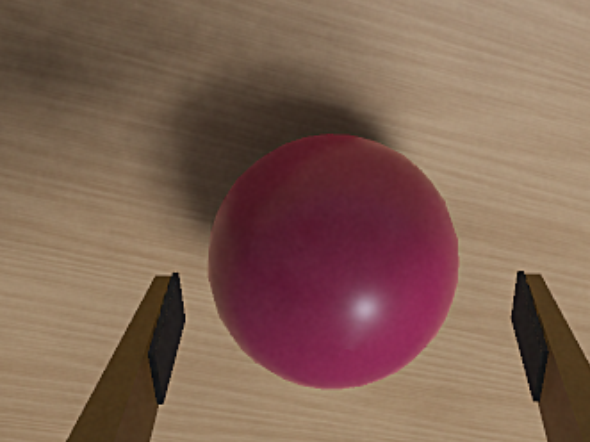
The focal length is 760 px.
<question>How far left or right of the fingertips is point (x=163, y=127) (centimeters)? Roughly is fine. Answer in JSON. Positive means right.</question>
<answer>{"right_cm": -5}</answer>
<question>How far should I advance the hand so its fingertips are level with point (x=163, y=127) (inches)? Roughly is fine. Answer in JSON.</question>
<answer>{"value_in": 3}</answer>
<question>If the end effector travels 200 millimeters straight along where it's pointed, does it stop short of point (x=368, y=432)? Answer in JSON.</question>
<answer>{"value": false}</answer>
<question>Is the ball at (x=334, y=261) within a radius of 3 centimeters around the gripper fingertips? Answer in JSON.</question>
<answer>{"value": true}</answer>
